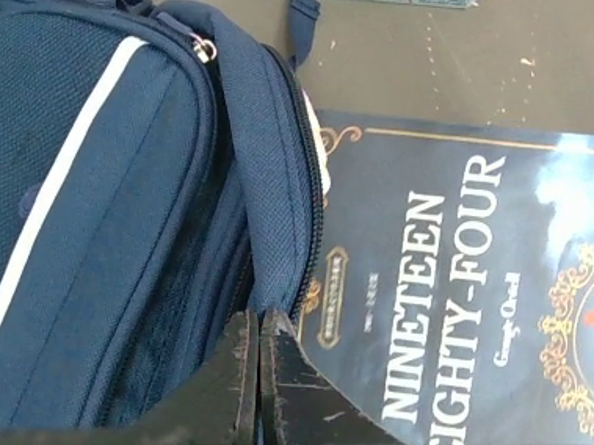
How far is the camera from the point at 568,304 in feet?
0.767

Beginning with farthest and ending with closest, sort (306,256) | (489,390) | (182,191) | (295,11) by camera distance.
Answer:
(295,11)
(489,390)
(182,191)
(306,256)

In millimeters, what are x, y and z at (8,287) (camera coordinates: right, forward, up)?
(-84, 172, -19)

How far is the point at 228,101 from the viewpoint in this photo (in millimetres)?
167

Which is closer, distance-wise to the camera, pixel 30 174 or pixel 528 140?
pixel 30 174

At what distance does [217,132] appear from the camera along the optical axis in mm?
177

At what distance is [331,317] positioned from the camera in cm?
23.3

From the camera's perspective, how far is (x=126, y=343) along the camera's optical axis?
0.168m

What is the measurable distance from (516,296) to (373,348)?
0.057m

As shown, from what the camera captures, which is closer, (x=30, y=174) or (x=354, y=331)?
(x=30, y=174)

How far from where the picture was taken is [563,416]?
23.1cm

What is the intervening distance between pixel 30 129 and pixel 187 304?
71 mm

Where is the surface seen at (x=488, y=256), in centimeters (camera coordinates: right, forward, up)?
(7.2, 23.6, -1.3)

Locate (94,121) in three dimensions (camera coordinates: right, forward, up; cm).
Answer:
(-6.0, 17.8, 3.0)

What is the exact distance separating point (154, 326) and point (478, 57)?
0.401m

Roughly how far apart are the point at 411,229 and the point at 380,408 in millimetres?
68

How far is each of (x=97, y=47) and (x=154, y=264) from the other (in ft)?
0.227

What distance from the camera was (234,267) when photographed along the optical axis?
0.174m

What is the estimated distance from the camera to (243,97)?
166 mm

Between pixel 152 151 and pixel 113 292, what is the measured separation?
0.042 meters

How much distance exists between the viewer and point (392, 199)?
0.237 metres

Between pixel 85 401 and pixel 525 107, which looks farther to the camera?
pixel 525 107

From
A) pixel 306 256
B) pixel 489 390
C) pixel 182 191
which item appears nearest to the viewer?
pixel 306 256
